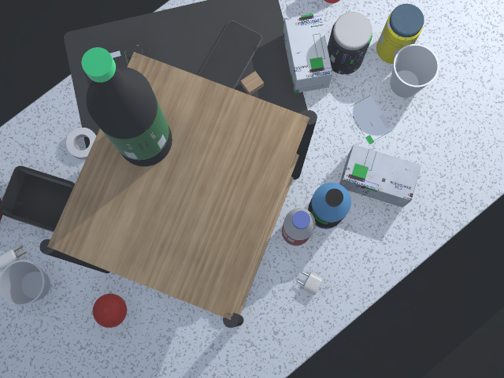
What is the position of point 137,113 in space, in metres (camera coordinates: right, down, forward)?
(-0.127, -0.083, 0.783)

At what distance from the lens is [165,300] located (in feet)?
4.356

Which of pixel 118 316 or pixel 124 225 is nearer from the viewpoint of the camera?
pixel 124 225

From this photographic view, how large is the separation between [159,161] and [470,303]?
1521mm

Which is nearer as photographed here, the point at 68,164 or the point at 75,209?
the point at 75,209

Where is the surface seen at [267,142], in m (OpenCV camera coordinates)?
(0.021, -0.064, 0.981)

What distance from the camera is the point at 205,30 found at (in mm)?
1425

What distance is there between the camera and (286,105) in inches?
54.95

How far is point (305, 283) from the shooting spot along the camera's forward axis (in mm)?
1306

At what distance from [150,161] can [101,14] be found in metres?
1.582

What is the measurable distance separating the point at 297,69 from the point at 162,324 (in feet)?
1.765

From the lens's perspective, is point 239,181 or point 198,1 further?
point 198,1

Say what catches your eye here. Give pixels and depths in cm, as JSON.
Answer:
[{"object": "cup", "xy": [413, 70], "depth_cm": 139.3}, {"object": "jar", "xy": [349, 42], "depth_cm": 127.1}]

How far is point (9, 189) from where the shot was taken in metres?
1.316

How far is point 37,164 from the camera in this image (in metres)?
1.377

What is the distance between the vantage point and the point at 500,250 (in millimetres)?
2233

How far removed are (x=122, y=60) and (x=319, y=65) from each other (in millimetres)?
384

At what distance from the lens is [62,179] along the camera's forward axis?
1.318 metres
